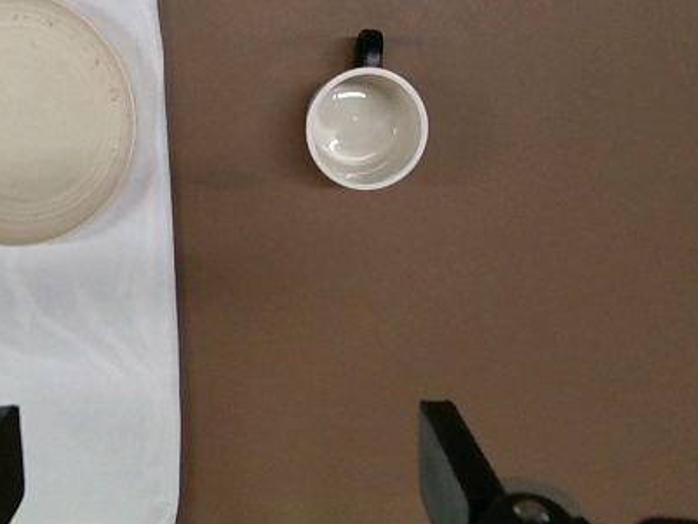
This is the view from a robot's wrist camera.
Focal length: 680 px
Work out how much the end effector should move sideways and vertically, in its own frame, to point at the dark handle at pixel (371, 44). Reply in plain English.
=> To line the gripper up with the dark handle at pixel (371, 44) in its own frame, it should move 102 mm right and 117 mm up.
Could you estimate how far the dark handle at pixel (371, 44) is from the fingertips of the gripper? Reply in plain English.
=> The distance separating the dark handle at pixel (371, 44) from the fingertips is 437 mm.
